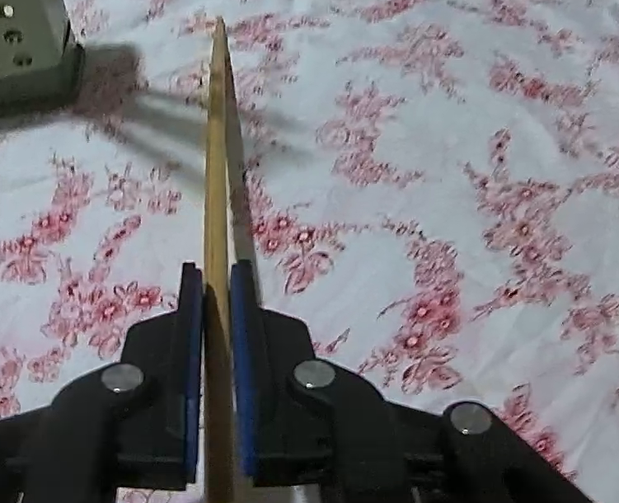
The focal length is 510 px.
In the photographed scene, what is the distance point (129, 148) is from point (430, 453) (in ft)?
0.607

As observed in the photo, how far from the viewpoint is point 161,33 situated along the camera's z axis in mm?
262

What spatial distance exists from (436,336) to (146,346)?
10.8 cm

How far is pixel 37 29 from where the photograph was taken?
7.43 inches

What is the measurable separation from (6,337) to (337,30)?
0.753ft

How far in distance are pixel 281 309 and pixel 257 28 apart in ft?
0.571

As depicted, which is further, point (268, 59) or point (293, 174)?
point (268, 59)

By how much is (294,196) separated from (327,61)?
9.4 cm

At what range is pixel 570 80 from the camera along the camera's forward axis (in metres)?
0.253

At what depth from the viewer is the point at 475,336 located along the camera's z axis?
16.6 cm

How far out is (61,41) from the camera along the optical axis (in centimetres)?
21.0

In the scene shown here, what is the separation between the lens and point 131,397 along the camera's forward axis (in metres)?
0.072

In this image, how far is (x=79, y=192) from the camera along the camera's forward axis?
7.63 inches

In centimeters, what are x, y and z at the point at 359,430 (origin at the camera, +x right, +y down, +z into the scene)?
(0.8, 2.6, 7.1)

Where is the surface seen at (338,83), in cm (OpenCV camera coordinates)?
(1.6, -8.2, 24.0)

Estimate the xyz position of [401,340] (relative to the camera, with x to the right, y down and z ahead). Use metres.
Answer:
(0.031, 0.030, 0.166)

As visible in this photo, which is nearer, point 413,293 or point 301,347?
point 301,347

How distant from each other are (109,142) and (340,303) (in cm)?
12.6

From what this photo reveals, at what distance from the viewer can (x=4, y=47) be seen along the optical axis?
0.189 meters

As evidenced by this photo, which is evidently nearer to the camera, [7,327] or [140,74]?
[7,327]

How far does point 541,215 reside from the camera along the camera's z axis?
0.643 feet

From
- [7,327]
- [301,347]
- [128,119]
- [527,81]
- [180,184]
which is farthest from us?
[527,81]

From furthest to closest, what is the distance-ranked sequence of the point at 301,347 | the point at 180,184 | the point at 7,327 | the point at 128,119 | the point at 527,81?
the point at 527,81 → the point at 128,119 → the point at 180,184 → the point at 7,327 → the point at 301,347
